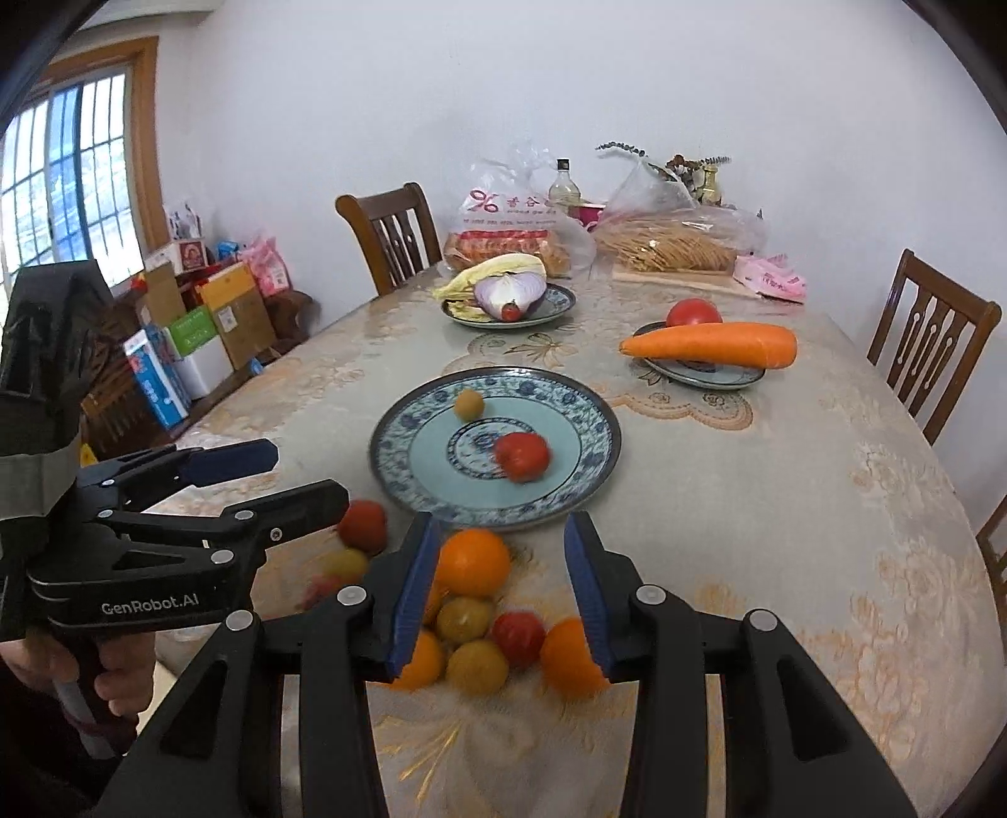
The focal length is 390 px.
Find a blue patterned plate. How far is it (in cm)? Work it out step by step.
Location: (435, 464)
Opposite edges: (369, 448), (620, 448)
Apparent span = 620 − 369 = 251 px
Real span ≈ 17.2 cm
Distance from the camera = focal length × real span / apparent span = 390 × 17.2 / 251 = 26.7 cm
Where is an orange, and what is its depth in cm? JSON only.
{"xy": [571, 671], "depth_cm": 13.0}
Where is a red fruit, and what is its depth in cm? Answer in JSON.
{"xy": [519, 632], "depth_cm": 15.0}
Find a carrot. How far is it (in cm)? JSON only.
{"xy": [736, 345], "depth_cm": 30.7}
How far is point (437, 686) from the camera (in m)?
0.15
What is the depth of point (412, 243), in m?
1.03
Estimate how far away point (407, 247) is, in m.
1.01
